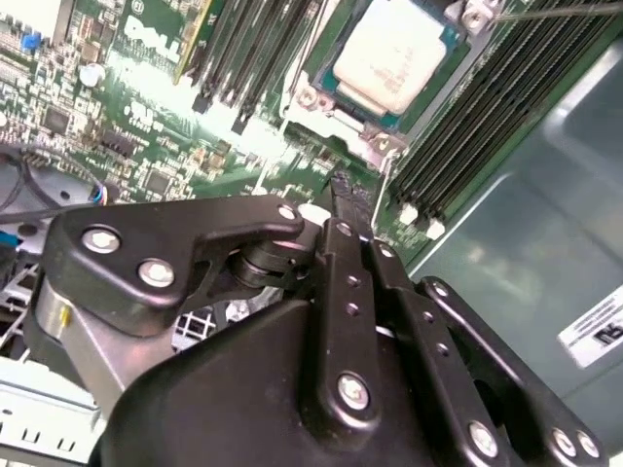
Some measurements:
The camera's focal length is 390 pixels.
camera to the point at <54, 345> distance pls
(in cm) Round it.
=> 7
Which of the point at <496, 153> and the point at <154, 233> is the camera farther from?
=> point at <496, 153>
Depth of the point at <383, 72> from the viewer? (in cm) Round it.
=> 18
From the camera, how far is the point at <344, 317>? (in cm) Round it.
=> 8
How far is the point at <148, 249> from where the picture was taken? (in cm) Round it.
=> 7
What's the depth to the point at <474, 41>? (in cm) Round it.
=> 18
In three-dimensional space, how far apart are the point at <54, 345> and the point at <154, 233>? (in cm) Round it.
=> 3
